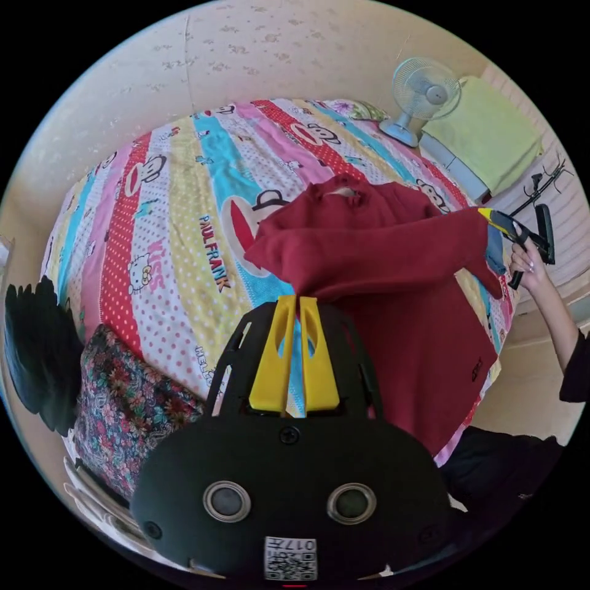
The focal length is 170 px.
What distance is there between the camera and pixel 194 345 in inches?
9.41

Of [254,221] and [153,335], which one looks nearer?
[153,335]

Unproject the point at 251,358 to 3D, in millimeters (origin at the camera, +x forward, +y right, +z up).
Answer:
(77, -22, -27)

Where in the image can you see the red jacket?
[393, 276]

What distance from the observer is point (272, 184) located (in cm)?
34.6

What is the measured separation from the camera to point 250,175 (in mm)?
350

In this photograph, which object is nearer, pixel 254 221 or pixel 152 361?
pixel 152 361

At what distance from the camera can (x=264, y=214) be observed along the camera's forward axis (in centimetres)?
31.3

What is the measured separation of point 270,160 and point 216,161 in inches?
5.97

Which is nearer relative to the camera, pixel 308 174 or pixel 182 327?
pixel 182 327

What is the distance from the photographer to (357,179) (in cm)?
38.5

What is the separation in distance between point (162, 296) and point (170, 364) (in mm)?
114

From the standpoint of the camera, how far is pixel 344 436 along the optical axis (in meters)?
0.045

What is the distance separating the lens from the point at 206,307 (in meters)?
0.254

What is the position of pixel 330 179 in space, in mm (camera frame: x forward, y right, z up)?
(363, 81, 302)

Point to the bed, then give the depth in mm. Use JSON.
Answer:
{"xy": [184, 203], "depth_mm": 297}

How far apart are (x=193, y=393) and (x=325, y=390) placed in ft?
0.824

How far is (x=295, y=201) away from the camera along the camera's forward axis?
0.316 m

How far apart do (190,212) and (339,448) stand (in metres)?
0.412
